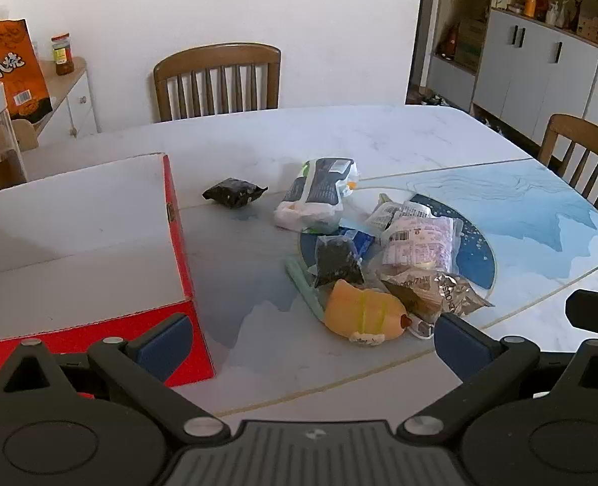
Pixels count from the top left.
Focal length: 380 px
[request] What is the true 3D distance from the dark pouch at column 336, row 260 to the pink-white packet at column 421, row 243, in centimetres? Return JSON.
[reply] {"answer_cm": 9.4}
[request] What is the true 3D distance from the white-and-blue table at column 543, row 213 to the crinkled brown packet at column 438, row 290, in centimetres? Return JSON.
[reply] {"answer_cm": 34.1}
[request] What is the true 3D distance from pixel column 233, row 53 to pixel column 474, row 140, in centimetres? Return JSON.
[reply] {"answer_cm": 84.9}
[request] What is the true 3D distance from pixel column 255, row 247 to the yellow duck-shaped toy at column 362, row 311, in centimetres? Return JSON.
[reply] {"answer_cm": 16.8}
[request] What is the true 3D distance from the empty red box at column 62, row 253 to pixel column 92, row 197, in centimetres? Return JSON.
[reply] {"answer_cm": 9.1}
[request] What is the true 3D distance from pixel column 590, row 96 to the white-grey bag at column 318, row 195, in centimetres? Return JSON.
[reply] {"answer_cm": 215.4}
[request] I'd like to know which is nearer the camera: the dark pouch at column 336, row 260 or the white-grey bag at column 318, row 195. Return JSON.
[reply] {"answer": "dark pouch"}
